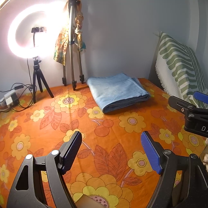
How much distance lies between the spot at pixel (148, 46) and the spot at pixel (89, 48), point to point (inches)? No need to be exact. About 17 inches
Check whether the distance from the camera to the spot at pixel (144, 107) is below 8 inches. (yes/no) No
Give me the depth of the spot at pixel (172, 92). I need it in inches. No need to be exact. About 21 inches
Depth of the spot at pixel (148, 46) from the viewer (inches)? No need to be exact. About 23 inches
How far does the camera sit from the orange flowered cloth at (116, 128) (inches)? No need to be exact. About 13 inches
